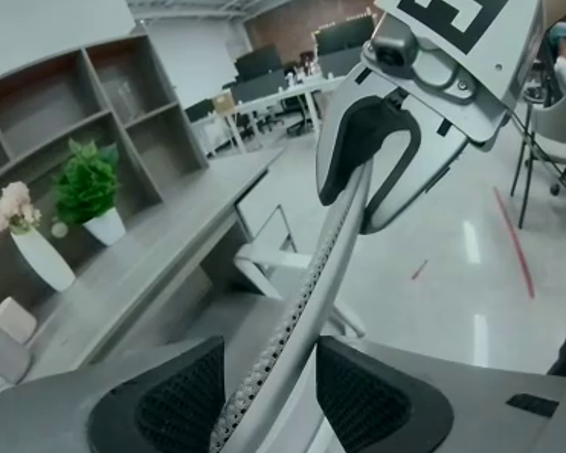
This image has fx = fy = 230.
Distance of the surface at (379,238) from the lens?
Around 1.28 m.
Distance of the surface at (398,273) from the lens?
Around 1.06 m.
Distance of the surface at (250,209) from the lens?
Around 0.67 m.
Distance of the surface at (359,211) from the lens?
Around 0.16 m.
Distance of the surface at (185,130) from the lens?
Around 0.80 m.
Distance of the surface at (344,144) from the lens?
Around 0.18 m.
